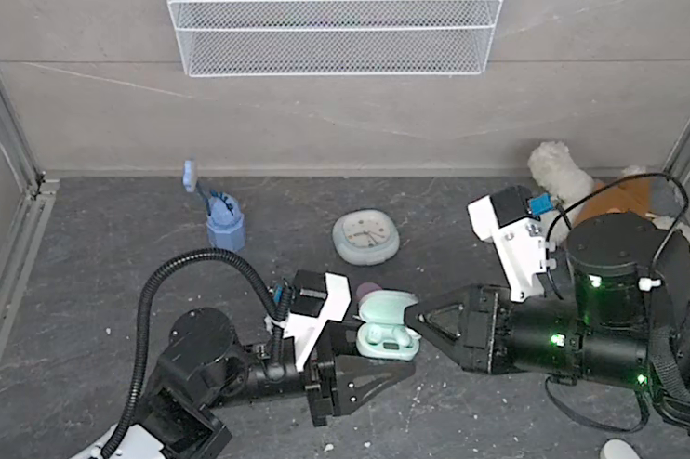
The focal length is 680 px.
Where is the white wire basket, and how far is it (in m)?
(232, 28), 0.955 m
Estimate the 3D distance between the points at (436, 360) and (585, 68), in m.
0.522
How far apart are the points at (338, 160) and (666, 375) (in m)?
0.886
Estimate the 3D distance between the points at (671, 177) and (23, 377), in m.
1.163
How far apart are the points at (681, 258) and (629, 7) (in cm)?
74.2
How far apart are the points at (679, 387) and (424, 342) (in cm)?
60.8
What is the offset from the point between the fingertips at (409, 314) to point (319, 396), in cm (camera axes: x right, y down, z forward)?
-7.9, 7.4, 0.9
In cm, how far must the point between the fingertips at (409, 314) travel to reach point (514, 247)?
11.1
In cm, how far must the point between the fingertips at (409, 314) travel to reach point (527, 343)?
12.0
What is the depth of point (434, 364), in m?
0.987
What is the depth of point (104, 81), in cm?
111.2
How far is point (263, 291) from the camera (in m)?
0.565
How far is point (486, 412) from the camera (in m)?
0.942
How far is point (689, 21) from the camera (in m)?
1.029
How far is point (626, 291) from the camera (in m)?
0.419
